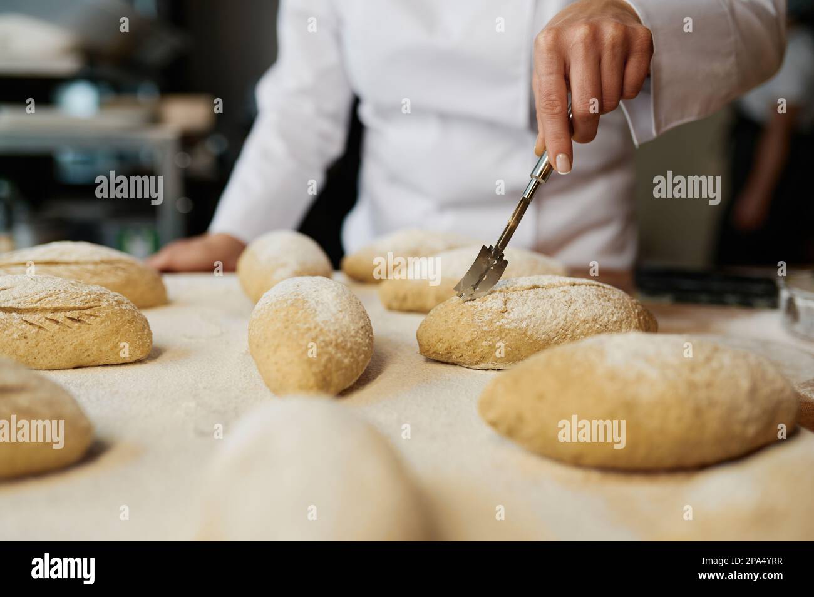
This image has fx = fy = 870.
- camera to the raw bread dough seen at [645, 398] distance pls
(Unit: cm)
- 48.7 centimetres.
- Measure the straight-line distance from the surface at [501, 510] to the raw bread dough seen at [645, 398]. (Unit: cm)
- 10.4 centimetres.
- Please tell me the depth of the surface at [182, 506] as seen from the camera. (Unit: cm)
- 45.8 centimetres.
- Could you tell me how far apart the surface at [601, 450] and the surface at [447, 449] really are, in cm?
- 8.9 centimetres.
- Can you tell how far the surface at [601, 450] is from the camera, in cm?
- 48.3 centimetres.
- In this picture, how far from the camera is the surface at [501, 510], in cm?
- 45.9 centimetres.
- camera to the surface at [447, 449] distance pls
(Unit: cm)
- 51.1 centimetres.
